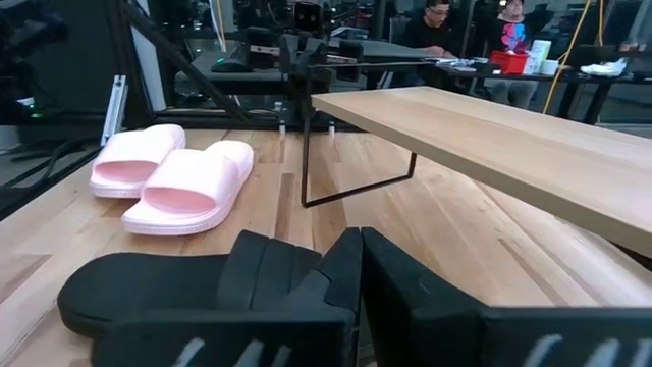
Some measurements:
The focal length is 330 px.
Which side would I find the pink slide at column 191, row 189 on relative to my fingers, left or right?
left
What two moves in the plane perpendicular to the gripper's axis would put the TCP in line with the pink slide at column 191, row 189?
left: 17.4 cm and down: 8.1 cm
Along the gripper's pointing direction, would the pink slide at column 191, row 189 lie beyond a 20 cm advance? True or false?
true
